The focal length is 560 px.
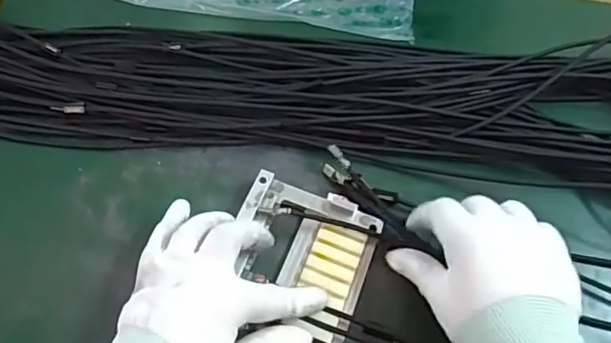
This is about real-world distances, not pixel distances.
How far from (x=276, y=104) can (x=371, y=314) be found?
189 millimetres

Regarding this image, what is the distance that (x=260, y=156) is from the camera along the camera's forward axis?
1.514 feet

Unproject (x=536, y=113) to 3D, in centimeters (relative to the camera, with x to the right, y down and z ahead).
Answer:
(19.4, -5.1, 52.7)

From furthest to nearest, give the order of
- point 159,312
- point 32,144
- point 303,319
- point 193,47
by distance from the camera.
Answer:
1. point 193,47
2. point 32,144
3. point 303,319
4. point 159,312

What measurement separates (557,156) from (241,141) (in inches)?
9.68

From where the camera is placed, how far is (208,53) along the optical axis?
1.668ft

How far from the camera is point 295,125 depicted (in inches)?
18.66

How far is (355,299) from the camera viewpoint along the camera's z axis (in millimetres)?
400

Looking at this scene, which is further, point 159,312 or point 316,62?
point 316,62

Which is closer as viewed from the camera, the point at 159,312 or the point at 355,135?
the point at 159,312

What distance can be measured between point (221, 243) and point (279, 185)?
0.091 meters

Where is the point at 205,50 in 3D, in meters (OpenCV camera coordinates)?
(-0.094, -0.112, 0.512)

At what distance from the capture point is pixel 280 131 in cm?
47.1

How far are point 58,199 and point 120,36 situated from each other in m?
0.179

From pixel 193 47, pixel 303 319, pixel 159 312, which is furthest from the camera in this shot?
pixel 193 47

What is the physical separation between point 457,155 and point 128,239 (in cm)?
26.7

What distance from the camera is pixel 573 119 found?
52.5 cm

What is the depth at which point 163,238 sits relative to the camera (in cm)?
37.0

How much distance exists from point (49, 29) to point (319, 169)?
11.43 inches

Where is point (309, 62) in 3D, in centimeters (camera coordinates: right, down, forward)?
(0.1, -9.9, 51.2)

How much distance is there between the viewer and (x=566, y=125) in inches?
20.44

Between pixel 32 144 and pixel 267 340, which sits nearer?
pixel 267 340

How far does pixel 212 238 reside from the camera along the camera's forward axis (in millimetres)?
363
